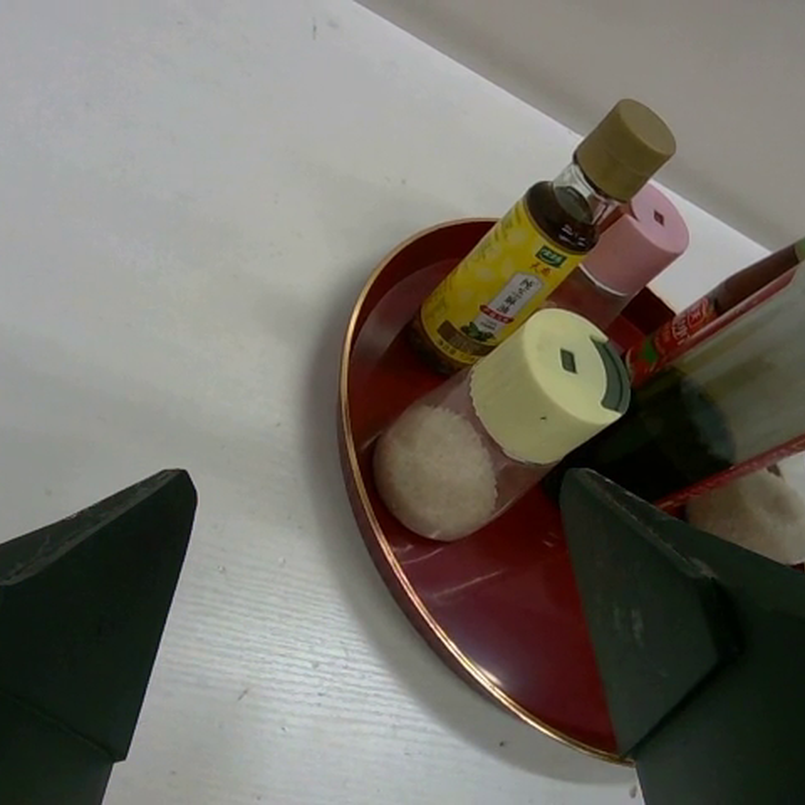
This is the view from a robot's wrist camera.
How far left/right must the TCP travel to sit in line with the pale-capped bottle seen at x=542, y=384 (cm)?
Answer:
5.3 centimetres right.
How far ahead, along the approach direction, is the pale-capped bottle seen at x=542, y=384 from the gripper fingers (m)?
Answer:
Approx. 0.060 metres.
